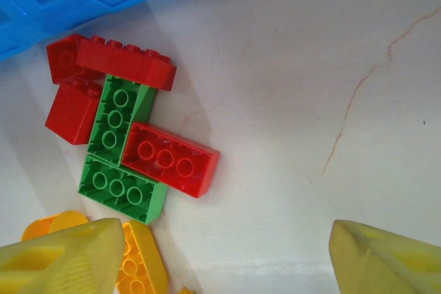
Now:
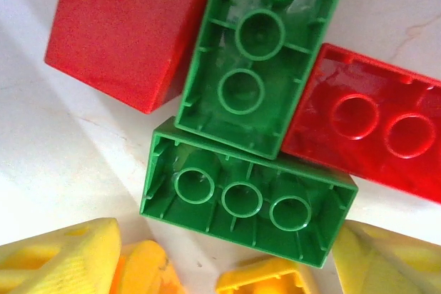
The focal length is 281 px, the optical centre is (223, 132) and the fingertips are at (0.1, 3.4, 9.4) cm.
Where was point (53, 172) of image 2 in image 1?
[52, 180]
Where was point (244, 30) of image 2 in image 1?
[111, 117]
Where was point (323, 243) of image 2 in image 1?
[146, 211]
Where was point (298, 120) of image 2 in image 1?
[126, 151]
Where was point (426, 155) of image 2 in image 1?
[172, 167]
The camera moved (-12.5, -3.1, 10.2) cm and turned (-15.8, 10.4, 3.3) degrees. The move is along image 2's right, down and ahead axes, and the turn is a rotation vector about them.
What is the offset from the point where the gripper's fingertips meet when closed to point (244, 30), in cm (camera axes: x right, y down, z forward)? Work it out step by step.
In image 1: (111, 117)
Lens distortion: small
With the camera's turn undone = (111, 117) rotated by (15.8, -10.4, -3.3) degrees = (35, 39)
Parallax in x = 35 - 244 = -209 px
Pixels from centre = 35 - 223 = -188 px
Depth = (focal length * move right - pixels from centre * move ahead) / parallax = (281 * (-12.5) - (-188) * 10.2) / (-209) = (-3512.5 - (-1917.6)) / (-209) = -1594.9 / (-209) = 7.6 cm
Right of the camera = (x - centre x) * depth / focal length = (244 - 223) * 7.6 / 281 = 0.6 cm
Down from the camera = (y - centre y) * depth / focal length = (30 - 132) * 7.6 / 281 = -2.8 cm
Offset = (right, down, depth) - fingertips = (0.6, -2.8, 7.6) - (0.1, 3.4, 9.4) = (0.5, -6.2, -1.8) cm
Between the fingers? no
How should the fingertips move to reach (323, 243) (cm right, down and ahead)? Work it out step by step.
In image 1: (146, 211)
Lens distortion: small
With the camera's turn undone = (146, 211) rotated by (15.8, -10.4, -3.3) degrees = (95, 140)
Parallax in x = 95 - 323 = -228 px
Pixels from centre = 95 - 223 = -128 px
Depth = (focal length * move right - pixels from centre * move ahead) / parallax = (281 * (-12.5) - (-128) * 10.2) / (-228) = (-3512.5 - (-1305.6)) / (-228) = -2206.9 / (-228) = 9.7 cm
Right of the camera = (x - centre x) * depth / focal length = (323 - 223) * 9.7 / 281 = 3.5 cm
Down from the camera = (y - centre y) * depth / focal length = (243 - 132) * 9.7 / 281 = 3.8 cm
Offset = (right, down, depth) - fingertips = (3.5, 3.8, 9.7) - (0.1, 3.4, 9.4) = (3.4, 0.4, 0.3) cm
Between the fingers? maybe
